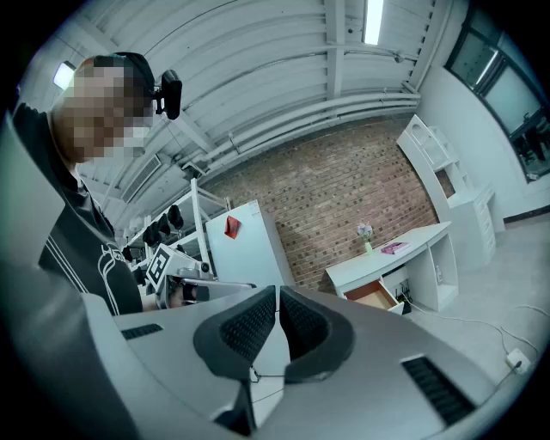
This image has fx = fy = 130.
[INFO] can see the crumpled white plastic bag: no
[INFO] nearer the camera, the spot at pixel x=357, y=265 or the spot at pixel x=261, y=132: the spot at pixel x=357, y=265
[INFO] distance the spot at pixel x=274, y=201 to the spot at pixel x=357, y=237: 3.8 feet
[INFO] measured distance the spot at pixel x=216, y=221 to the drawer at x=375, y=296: 4.8 feet
